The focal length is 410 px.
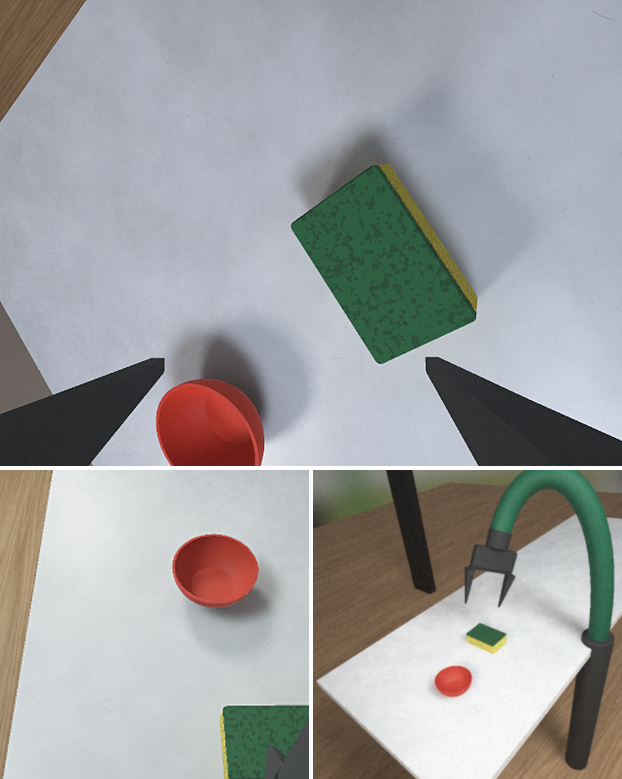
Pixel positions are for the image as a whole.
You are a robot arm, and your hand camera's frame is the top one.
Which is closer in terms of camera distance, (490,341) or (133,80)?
(490,341)

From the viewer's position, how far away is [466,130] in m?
0.250

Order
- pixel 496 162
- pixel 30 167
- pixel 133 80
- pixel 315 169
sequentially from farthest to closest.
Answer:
1. pixel 30 167
2. pixel 133 80
3. pixel 315 169
4. pixel 496 162

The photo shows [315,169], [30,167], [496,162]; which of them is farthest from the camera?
[30,167]

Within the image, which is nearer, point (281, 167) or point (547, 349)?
point (547, 349)

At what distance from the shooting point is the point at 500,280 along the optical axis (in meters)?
0.257

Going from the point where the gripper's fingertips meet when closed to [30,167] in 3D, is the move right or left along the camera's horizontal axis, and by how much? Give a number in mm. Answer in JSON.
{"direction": "left", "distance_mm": 273}

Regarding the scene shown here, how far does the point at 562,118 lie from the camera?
0.230 meters

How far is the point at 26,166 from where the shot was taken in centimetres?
41.2

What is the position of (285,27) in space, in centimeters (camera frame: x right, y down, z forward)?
(-1.8, -14.2, 28.3)

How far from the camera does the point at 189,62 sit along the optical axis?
0.318 meters

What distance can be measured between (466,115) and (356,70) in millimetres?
77

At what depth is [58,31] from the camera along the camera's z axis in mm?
1227

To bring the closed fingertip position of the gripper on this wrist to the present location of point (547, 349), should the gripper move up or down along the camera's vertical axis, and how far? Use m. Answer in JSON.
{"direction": "down", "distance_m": 0.022}

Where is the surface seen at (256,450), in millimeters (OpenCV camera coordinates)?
(-41, 163, 307)

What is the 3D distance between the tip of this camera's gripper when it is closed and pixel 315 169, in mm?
168

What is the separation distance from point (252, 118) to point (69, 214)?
0.736 ft

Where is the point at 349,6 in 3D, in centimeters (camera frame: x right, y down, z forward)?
(2.5, -14.6, 26.4)

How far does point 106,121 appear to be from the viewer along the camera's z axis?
361 mm

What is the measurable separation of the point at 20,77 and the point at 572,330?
163.4 centimetres

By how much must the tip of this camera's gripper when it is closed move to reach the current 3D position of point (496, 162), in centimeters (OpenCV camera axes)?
(11.8, -9.2, 9.2)

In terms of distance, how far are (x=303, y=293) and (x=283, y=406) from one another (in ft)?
0.338

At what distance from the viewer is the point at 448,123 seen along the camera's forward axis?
0.253m

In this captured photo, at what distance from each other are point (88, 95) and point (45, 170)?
0.317 feet

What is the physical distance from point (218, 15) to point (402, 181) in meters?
0.182

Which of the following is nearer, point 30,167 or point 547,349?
point 547,349

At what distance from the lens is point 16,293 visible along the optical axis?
455 millimetres
